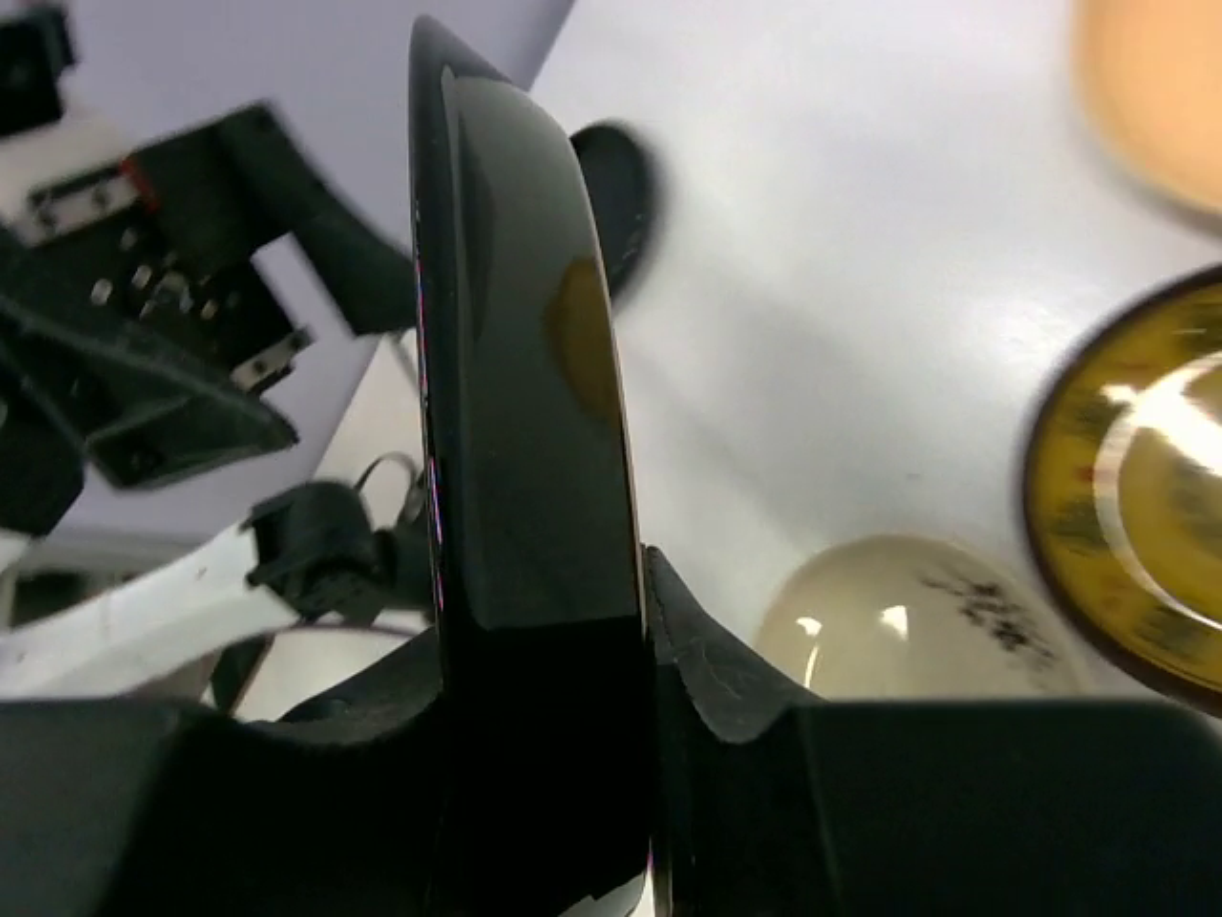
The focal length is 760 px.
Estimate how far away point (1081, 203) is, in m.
0.298
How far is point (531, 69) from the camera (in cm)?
65.8
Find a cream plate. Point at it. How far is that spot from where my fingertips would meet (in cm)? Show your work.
Where the fingertips would meet: pixel (588, 562), depth ≈ 14.9 cm
Cream plate: pixel (892, 616), depth ≈ 32.7 cm
Ahead = object depth - fingertip depth = 32.7 - 14.9 = 17.8 cm
Right of the fingertips ≈ 12.6 cm
Down from the fingertips ≈ 4.7 cm
Straight-line distance = √(ahead² + right² + down²) = √(17.8² + 12.6² + 4.7²) = 22.3 cm
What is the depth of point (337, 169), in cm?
64.2
